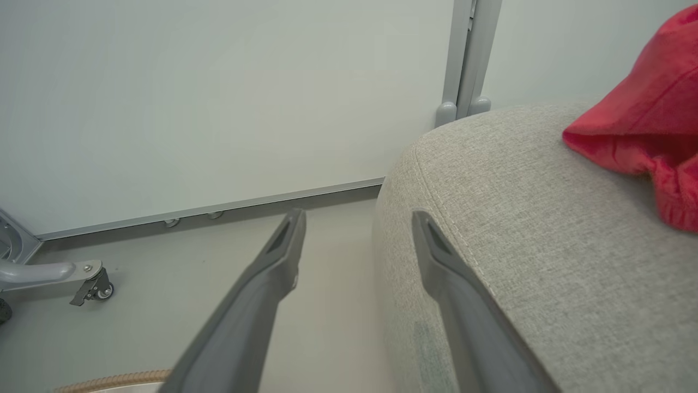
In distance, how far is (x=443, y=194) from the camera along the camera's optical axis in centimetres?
19.7

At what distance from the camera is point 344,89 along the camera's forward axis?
476 millimetres

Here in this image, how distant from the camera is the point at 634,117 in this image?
0.129 metres

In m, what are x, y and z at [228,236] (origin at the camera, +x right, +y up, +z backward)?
(-0.289, -0.096, -0.638)

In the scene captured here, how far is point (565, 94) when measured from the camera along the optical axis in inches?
21.20

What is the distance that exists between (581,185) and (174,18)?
1.687ft

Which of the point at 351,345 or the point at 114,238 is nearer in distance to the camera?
the point at 351,345

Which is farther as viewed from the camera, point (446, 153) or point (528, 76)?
point (528, 76)

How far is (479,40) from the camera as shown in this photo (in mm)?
454

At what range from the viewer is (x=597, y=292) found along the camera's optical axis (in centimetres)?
11.6

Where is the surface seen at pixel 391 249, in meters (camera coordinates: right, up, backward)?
(0.037, -0.047, -0.231)

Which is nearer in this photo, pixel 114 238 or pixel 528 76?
pixel 528 76

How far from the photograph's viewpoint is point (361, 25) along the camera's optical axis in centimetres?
41.6

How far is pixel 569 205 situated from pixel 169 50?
52.6cm

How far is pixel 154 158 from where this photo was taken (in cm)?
51.0

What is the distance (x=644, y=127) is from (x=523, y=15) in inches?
17.04

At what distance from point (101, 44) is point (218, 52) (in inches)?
6.68
